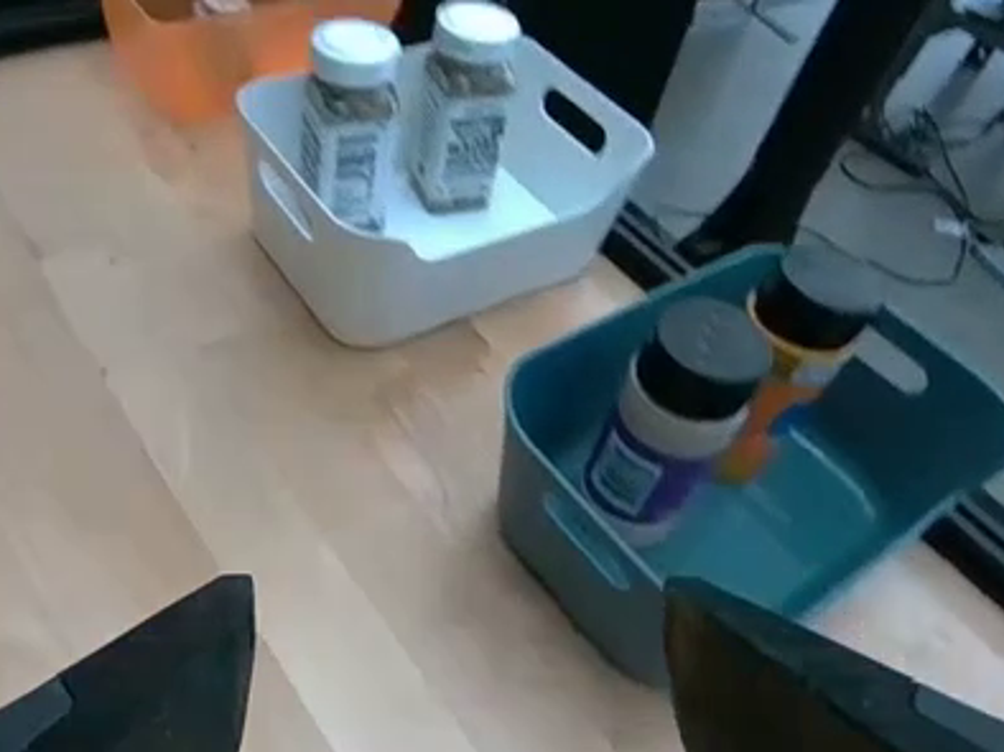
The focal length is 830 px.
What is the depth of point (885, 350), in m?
0.388
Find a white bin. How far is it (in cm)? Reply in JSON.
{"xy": [388, 284], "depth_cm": 39.6}
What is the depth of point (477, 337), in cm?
45.2
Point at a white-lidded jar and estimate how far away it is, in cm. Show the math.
Pixel: (350, 123)
Opposite edges: (305, 119), (396, 128)
Span in pixels = √((396 - 305)² + (128 - 119)²) = 91 px
Real span ≈ 4.8 cm
Distance from the camera = focal length × real span / span in pixels = 830 × 4.8 / 91 = 43.8 cm
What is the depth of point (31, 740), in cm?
6.3
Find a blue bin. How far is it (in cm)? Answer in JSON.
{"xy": [893, 447], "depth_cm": 39.2}
